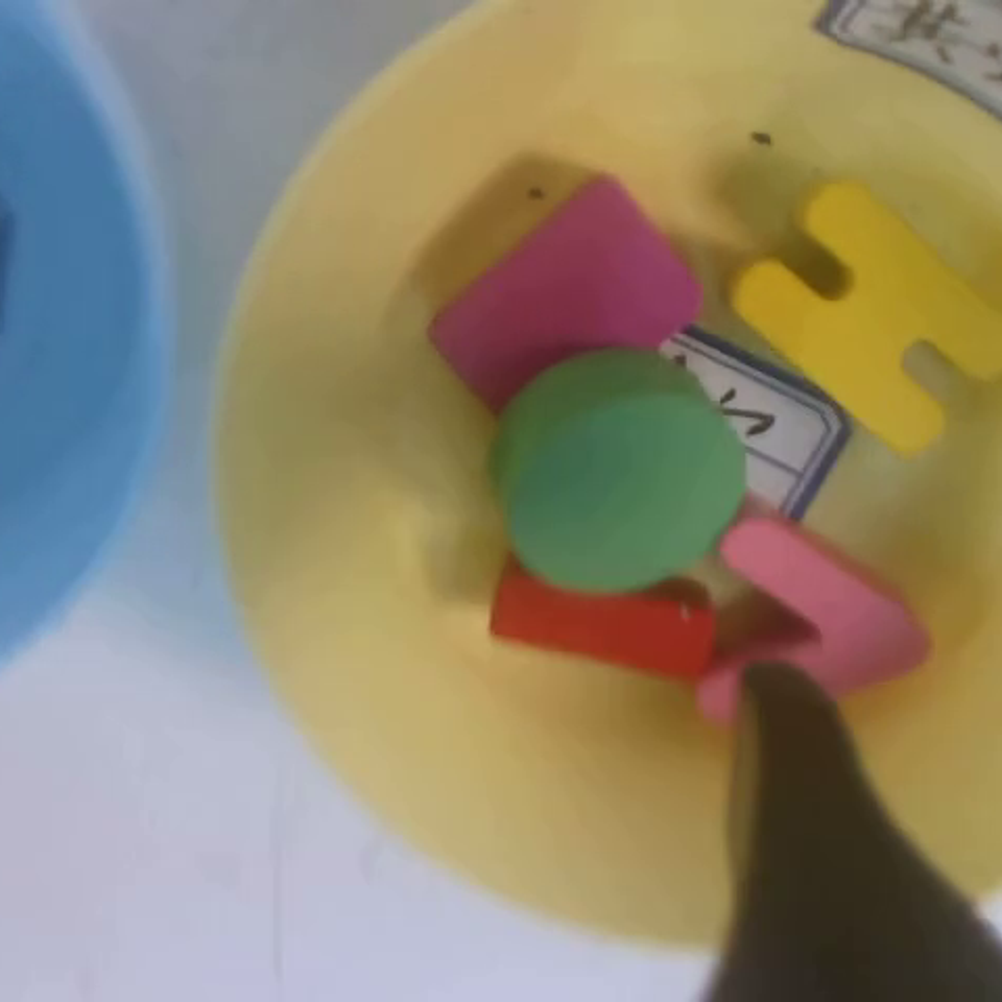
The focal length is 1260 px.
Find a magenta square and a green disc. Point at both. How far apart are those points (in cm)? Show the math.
Magenta square: pixel (564, 282), depth: about 16.7 cm
Green disc: pixel (621, 470), depth: about 16.3 cm
Offset across the image: about 2.6 cm
Depth offset = 16.7 - 16.3 = 0.4 cm
Distance = sqrt(offset across the image^2 + depth offset^2) = sqrt(2.6^2 + 0.4^2) = 2.6 cm
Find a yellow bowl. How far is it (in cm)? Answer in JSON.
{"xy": [355, 687], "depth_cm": 16.7}
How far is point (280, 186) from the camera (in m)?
0.180
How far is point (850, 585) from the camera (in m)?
0.177
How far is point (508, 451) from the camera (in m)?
0.164
